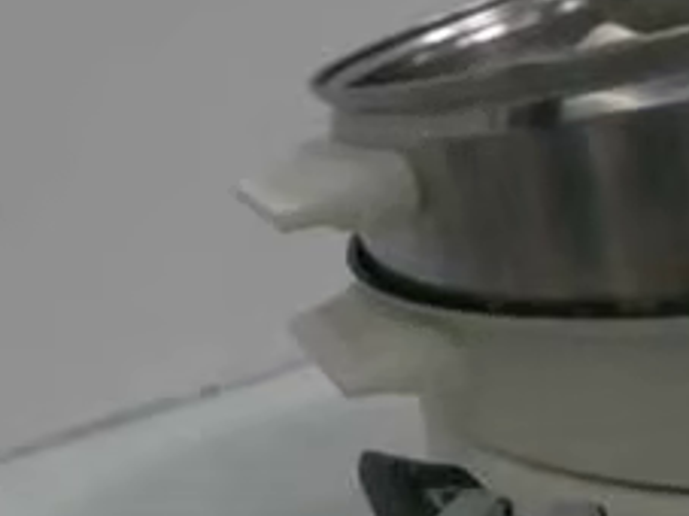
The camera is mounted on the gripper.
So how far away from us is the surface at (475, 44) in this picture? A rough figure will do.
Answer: Around 20 in.
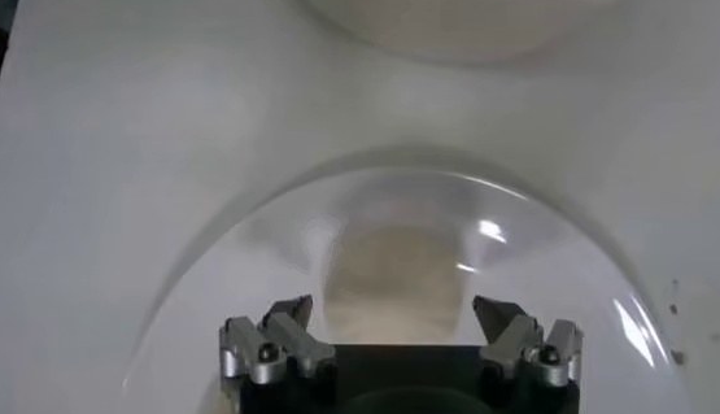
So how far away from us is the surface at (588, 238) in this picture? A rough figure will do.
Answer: Around 10 in.
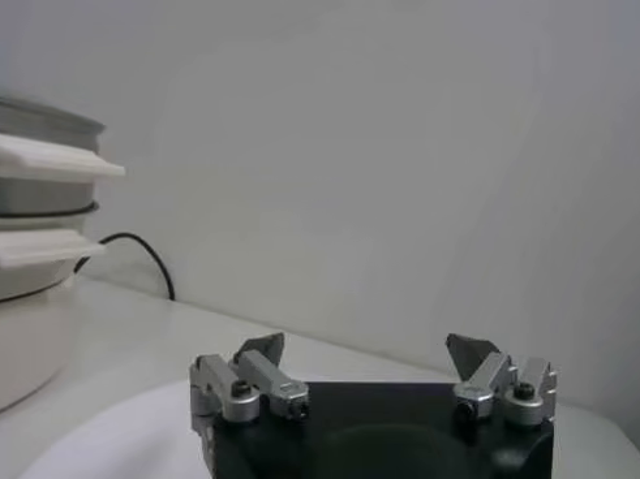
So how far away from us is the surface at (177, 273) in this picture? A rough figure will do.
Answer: Around 25 in.
